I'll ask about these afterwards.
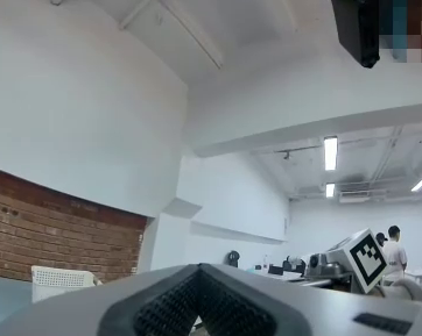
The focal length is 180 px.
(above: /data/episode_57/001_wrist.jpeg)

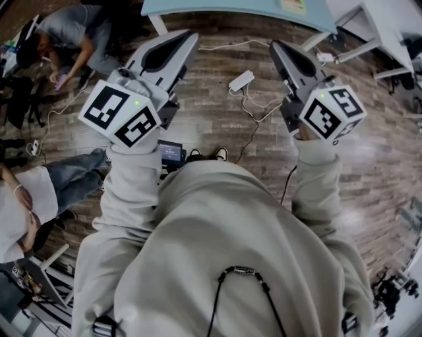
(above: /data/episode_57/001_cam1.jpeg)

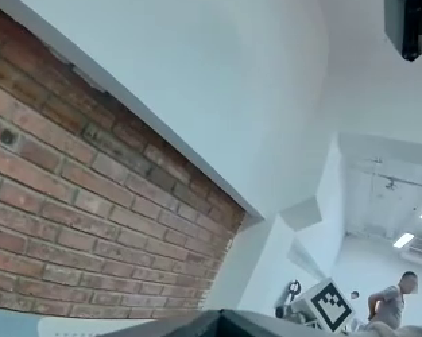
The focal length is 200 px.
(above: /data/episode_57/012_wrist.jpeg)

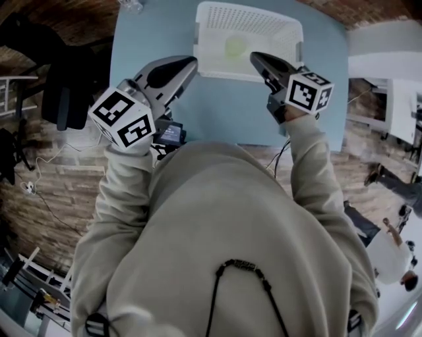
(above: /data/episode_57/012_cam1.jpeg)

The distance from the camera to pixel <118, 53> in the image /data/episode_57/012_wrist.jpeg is 0.4 metres.
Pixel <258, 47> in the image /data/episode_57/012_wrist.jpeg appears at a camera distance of 0.8 metres.
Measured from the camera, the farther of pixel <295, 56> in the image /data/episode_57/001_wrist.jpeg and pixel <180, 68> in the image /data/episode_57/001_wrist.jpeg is pixel <180, 68> in the image /data/episode_57/001_wrist.jpeg.
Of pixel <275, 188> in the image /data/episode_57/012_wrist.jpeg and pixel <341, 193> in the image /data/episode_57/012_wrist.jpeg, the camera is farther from pixel <341, 193> in the image /data/episode_57/012_wrist.jpeg.
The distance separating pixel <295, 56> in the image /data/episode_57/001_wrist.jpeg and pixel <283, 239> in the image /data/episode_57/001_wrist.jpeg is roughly 5.4 metres.
